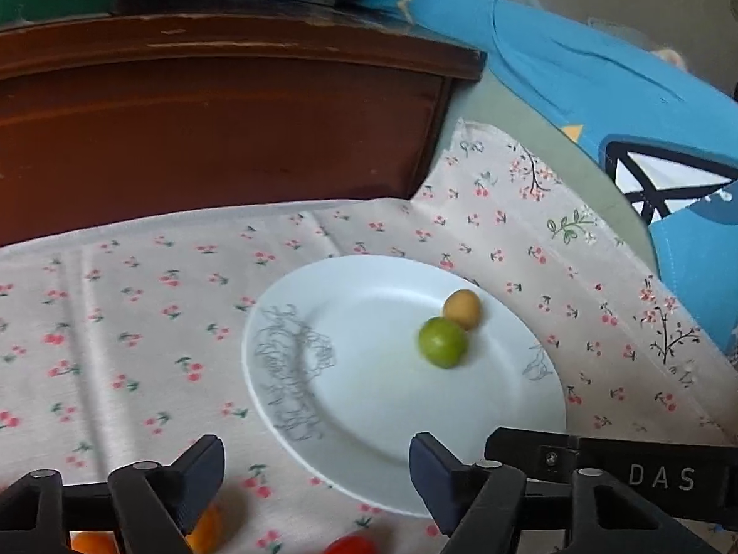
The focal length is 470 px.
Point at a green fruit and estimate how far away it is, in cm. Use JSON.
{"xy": [442, 340], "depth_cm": 28.4}
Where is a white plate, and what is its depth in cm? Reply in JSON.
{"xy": [341, 383], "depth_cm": 26.6}
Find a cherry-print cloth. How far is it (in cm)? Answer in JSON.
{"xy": [83, 354], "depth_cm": 24.8}
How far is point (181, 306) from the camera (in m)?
0.29
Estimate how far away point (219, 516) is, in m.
0.19
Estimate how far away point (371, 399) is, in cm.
26.1
